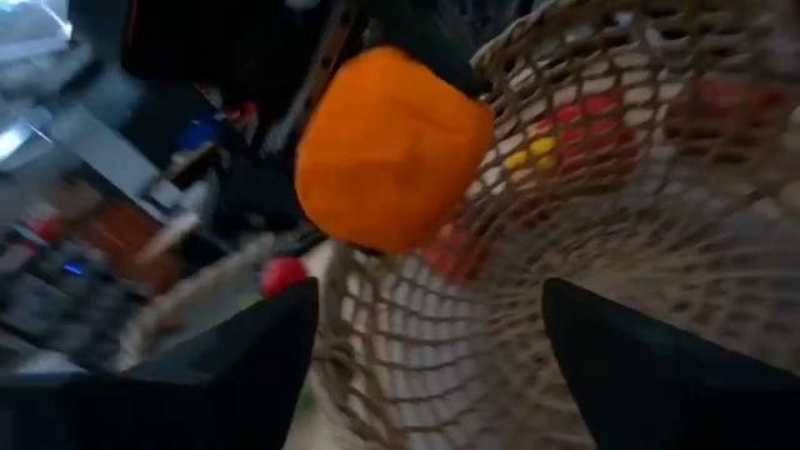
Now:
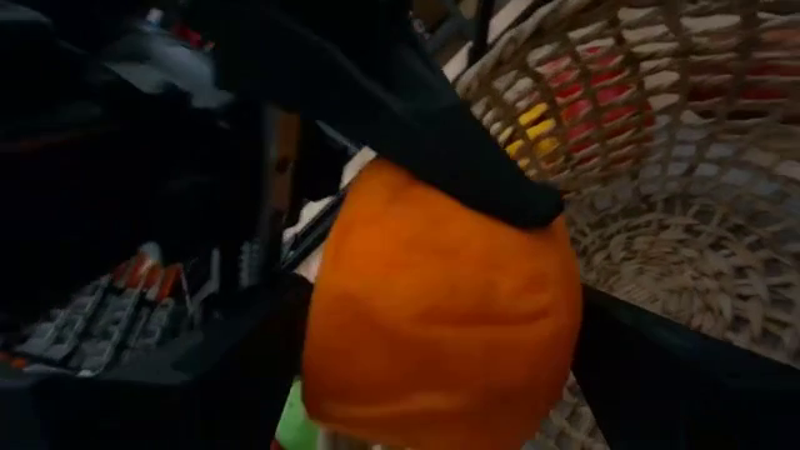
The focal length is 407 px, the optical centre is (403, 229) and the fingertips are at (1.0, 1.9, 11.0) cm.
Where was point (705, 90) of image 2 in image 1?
[671, 109]
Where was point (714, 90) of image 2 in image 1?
[677, 109]
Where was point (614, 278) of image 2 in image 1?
[584, 270]
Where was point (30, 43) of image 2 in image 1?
out of view
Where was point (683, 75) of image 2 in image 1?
[654, 93]
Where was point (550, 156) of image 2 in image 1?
[549, 171]
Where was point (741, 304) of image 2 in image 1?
[686, 291]
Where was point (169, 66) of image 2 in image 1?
out of view
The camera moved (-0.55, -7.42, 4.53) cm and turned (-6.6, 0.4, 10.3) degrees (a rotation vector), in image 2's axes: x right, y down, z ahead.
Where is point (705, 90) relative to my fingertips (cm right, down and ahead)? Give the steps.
Match in image 1: (671, 109)
Lens distortion: small
Corrected for the turn = (671, 109) rotated by (6.6, -0.4, -10.3) degrees = (649, 8)
Shift in y = 8 − 90 = -82 px
Pixels from centre = 8 − 229 = -221 px
Depth = (focal length × move down − pixels from centre × move ahead) ÷ shift = (407 × (-7.42) − (-221) × 4.53) ÷ (-82) = (-3019.94 − (-1001.13)) ÷ (-82) = -2018.81 ÷ (-82) = 24.6 cm
Right of the camera ≈ 18.6 cm
Down from the camera ≈ -8.5 cm
From the fingertips = (right, down, depth) − fingertips = (18.6, -8.5, 24.6) − (1.0, 1.9, 11.0) = (17.6, -10.4, 13.6) cm
If I closed now, would that point be between the fingertips? no
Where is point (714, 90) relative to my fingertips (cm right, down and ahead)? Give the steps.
Match in image 1: (677, 109)
Lens distortion: small
Corrected for the turn = (677, 109) rotated by (6.6, -0.4, -10.3) degrees = (655, 7)
Shift in y = 7 − 90 = -83 px
Pixels from centre = 7 − 229 = -222 px
Depth = (focal length × move down − pixels from centre × move ahead) ÷ shift = (407 × (-7.42) − (-222) × 4.53) ÷ (-83) = (-3019.94 − (-1005.66)) ÷ (-83) = -2014.28 ÷ (-83) = 24.3 cm
Right of the camera ≈ 18.9 cm
Down from the camera ≈ -8.4 cm
From the fingertips = (right, down, depth) − fingertips = (18.9, -8.4, 24.3) − (1.0, 1.9, 11.0) = (17.9, -10.3, 13.3) cm
If I closed now, would that point be between the fingertips? no
